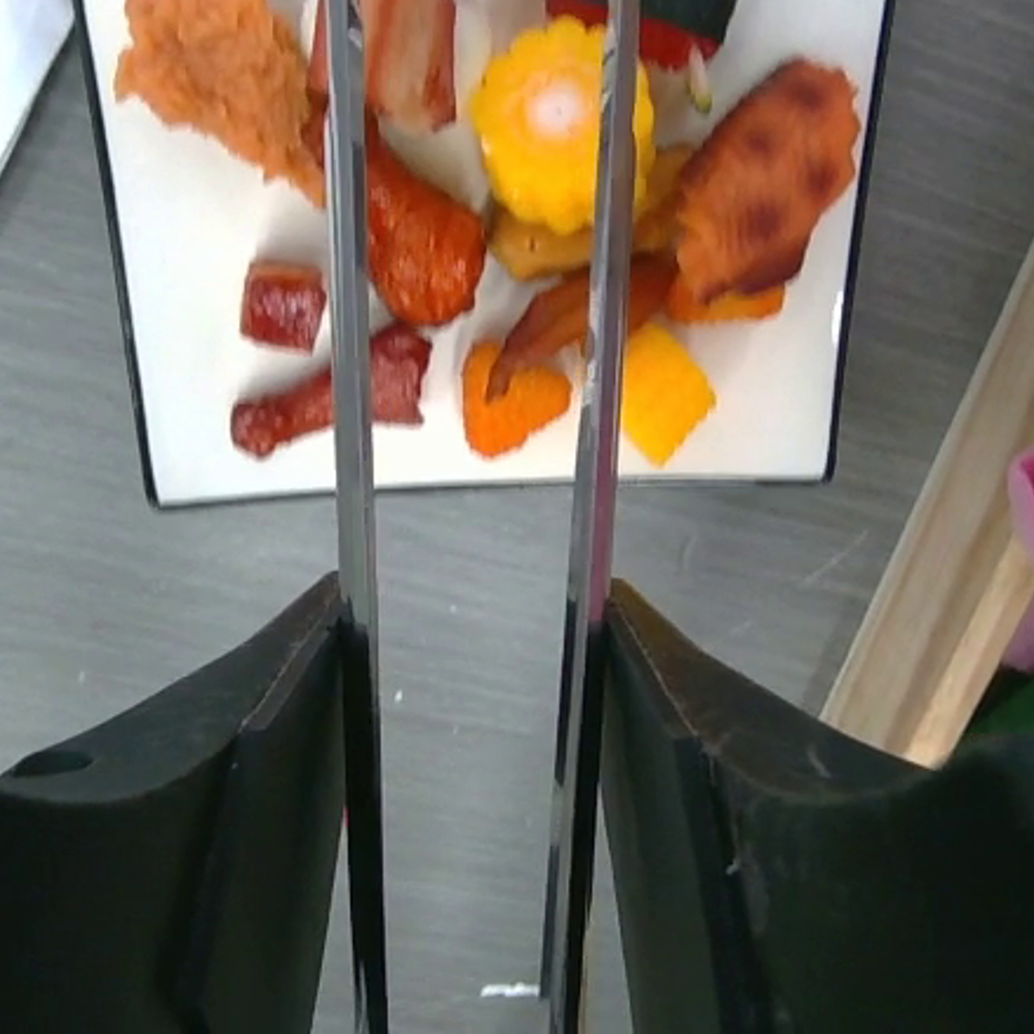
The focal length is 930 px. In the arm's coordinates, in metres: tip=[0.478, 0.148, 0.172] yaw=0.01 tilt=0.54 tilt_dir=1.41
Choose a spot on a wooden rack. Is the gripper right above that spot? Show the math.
Wooden rack: pixel (1030, 377)
Going straight down, the gripper lands at: (437, 384)
Offset right in the picture ≈ 0.182 m
Offset up in the picture ≈ 0.001 m
Picture right, in the arm's axes = (cos(yaw), sin(yaw)) = (cos(0.01), sin(0.01)) = (1.000, 0.010)
Picture up, in the arm's axes = (-sin(yaw), cos(yaw)) = (-0.010, 1.000)
Move = offset right * picture right + offset up * picture up = 0.182 * (1.000, 0.010) + 0.001 * (-0.010, 1.000) = (0.182, 0.003) m
Target = tip + move = (0.478, 0.148) + (0.182, 0.003) = (0.660, 0.151) m
Length of the move = sqrt(0.182^2 + 0.003^2) = 0.182 m
Lined up (within 0.02 m)? 0.182 >= 0.02, so no
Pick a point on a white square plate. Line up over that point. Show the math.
White square plate: pixel (196, 412)
Going straight down, the gripper lands at: (437, 384)
Offset right in the picture ≈ -0.072 m
Offset up in the picture ≈ -0.005 m
Picture right, in the arm's axes = (cos(yaw), sin(yaw)) = (cos(0.01), sin(0.01)) = (1.000, 0.010)
Picture up, in the arm's axes = (-sin(yaw), cos(yaw)) = (-0.010, 1.000)
Move = offset right * picture right + offset up * picture up = -0.072 * (1.000, 0.010) + (-0.005) * (-0.010, 1.000) = (-0.072, -0.006) m
Target = tip + move = (0.478, 0.148) + (-0.072, -0.006) = (0.406, 0.142) m
Length of the move = sqrt((-0.072)^2 + (-0.006)^2) = 0.072 m
Lined up before moving (within 0.02 m)? 0.072 >= 0.02, so no
